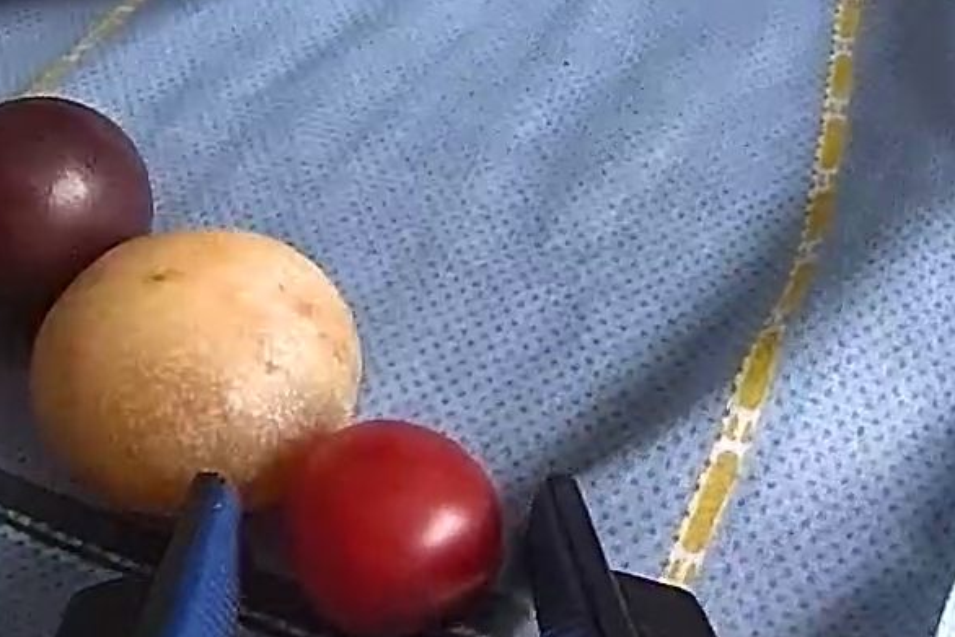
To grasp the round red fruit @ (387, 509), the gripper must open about 26 millimetres.
